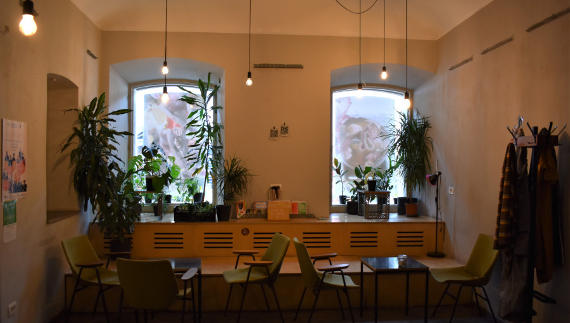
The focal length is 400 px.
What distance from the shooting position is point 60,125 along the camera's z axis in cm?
525

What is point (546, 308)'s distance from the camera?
3.98 meters

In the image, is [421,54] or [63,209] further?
[421,54]

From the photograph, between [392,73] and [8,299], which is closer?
[8,299]

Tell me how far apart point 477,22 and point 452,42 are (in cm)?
68

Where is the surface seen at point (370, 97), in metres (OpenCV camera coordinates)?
(1.56, -1.17, 7.39)

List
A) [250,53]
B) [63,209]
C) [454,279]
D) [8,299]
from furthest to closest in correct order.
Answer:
[250,53] > [63,209] > [454,279] > [8,299]

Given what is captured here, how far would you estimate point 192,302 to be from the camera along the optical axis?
181 inches

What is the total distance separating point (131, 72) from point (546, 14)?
225 inches

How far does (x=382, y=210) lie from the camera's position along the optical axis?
686cm

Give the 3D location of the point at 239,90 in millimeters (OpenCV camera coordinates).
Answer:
(-715, -1110, 6281)

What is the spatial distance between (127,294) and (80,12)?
3790mm

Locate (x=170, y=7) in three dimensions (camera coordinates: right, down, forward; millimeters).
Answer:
(-1699, -2270, 5961)

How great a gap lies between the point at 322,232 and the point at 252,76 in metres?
2.62

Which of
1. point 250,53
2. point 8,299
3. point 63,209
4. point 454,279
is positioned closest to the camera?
point 8,299

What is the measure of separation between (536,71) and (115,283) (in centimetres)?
495

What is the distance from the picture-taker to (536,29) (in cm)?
421

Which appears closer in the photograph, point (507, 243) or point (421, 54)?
point (507, 243)

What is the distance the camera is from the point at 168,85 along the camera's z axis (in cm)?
716

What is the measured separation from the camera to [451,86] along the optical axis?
233 inches

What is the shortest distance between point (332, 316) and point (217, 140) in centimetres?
332

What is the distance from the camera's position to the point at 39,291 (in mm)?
4305

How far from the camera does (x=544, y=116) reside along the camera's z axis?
161 inches
